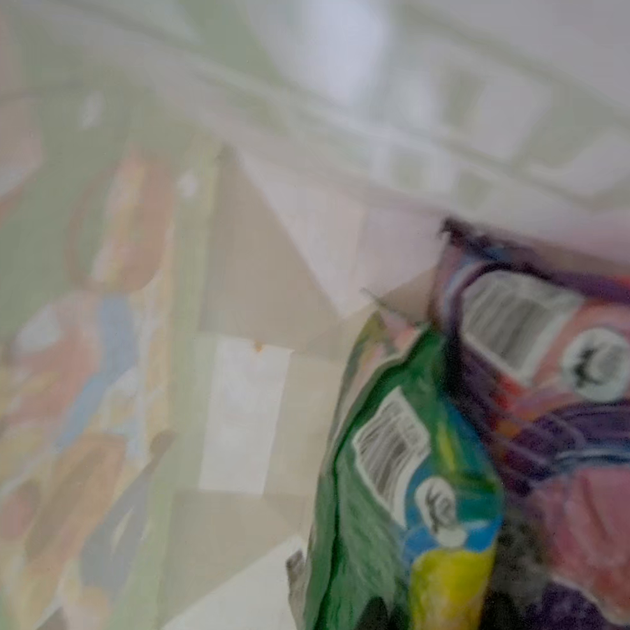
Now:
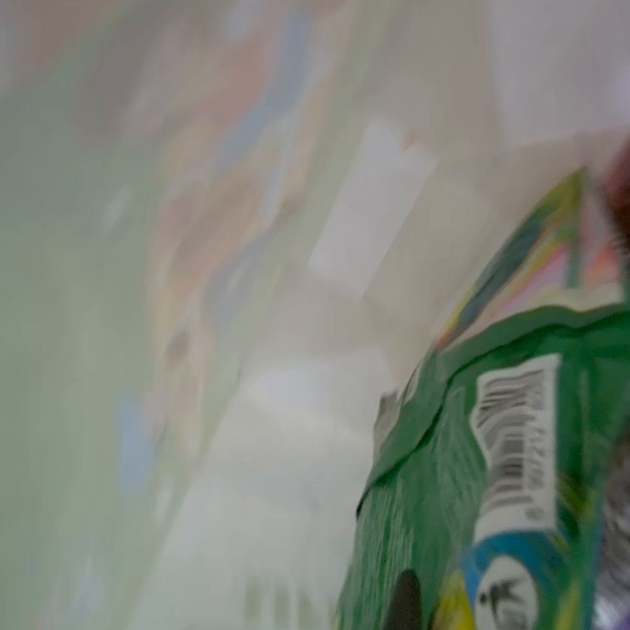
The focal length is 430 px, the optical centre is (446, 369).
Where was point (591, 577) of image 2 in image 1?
moved
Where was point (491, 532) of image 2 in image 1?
moved
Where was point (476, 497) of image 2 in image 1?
moved
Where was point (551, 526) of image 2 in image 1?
moved
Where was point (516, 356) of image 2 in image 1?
moved
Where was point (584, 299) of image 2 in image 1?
moved
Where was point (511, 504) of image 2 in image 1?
moved
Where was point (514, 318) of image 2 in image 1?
moved
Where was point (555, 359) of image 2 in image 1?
moved
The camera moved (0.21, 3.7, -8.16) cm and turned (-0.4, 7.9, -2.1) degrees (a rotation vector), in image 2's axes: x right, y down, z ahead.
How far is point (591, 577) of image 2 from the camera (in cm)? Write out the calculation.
Same point in image 1: it moved, so can't triangulate
Estimated depth ≈ 6.5 cm
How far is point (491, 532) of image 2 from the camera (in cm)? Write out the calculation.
Same point in image 1: it moved, so can't triangulate
Estimated depth ≈ 7.3 cm
